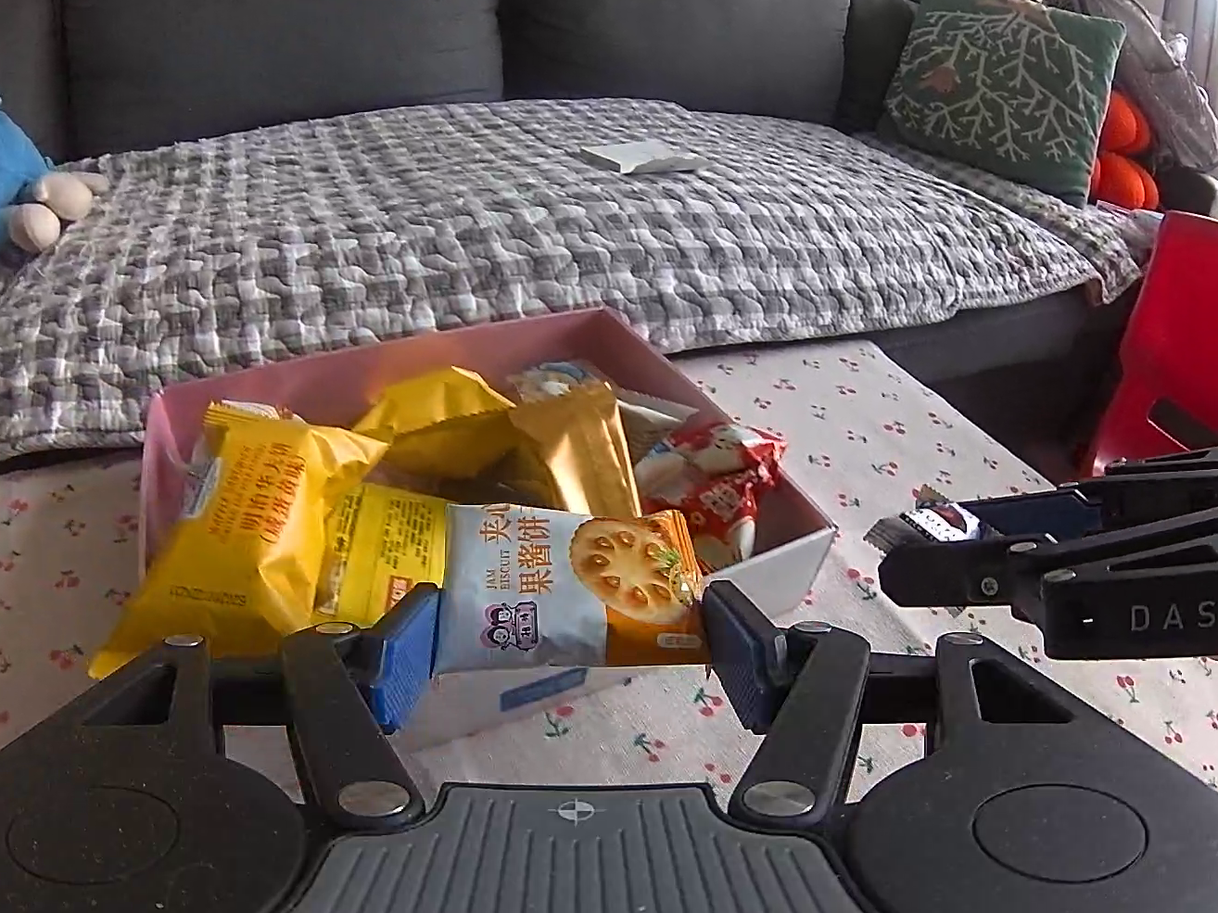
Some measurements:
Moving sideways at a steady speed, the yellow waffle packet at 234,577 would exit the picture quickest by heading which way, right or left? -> left
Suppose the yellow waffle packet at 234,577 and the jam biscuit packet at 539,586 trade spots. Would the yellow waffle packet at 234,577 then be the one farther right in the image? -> yes
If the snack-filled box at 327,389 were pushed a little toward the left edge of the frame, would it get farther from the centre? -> yes
